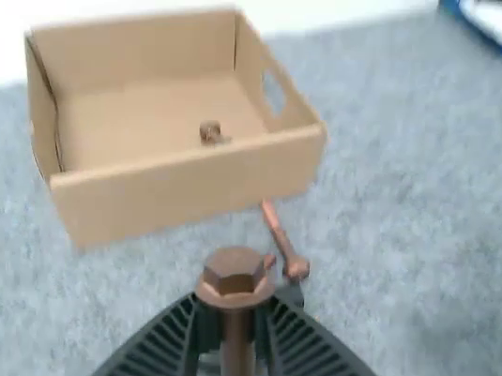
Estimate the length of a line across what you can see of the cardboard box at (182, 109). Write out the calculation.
True size ≈ 20.0 cm
Edge pixels: (32, 144), (293, 84)
Size in pixels = sqrt((293 - 32)^2 + (144 - 84)^2) = 268 px
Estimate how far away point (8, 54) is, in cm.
39.9
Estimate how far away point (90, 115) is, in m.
0.388
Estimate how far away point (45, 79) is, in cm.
37.8
